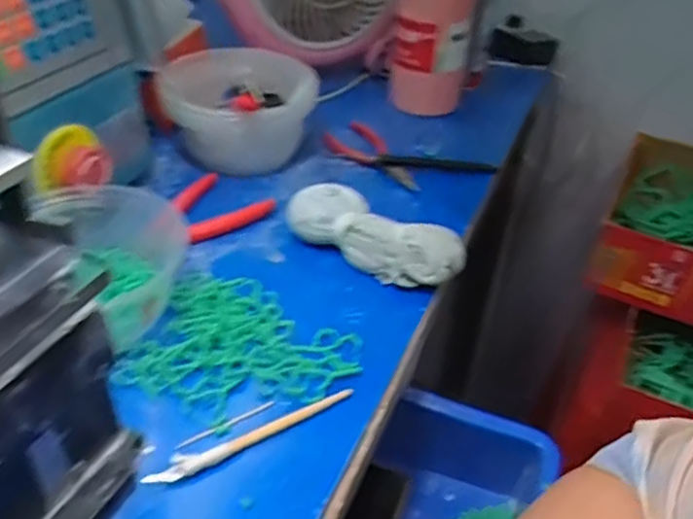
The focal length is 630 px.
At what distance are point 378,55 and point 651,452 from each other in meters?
0.55

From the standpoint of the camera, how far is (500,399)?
1.14 m

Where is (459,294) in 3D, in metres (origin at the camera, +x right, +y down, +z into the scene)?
(0.180, 0.055, 1.005)

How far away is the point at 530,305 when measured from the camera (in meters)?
0.99

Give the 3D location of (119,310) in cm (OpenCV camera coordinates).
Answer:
(-13.6, 3.1, 37.9)

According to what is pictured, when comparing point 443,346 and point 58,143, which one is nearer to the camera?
point 58,143

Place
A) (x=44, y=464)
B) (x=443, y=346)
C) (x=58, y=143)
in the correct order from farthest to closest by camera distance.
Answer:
1. (x=443, y=346)
2. (x=58, y=143)
3. (x=44, y=464)

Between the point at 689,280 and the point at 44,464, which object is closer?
the point at 44,464

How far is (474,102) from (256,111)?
1.122 ft

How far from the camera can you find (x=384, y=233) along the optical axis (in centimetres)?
45.3

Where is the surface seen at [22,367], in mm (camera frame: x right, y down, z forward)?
(-129, 43, 254)

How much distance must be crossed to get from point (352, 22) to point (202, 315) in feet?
1.33

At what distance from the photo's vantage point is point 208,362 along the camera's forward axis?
38.9cm

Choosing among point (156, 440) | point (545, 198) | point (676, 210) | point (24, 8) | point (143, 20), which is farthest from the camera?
point (545, 198)

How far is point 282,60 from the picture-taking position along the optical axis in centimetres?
56.6

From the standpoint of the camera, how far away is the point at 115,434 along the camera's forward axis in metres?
0.34

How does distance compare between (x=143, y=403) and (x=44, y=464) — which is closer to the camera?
(x=44, y=464)

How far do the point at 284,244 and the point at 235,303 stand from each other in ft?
0.27

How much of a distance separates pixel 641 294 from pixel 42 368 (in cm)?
65.0

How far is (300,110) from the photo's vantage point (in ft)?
1.89

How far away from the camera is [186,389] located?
37.6cm

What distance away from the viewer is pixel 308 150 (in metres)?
0.60

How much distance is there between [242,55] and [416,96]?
20.6 cm
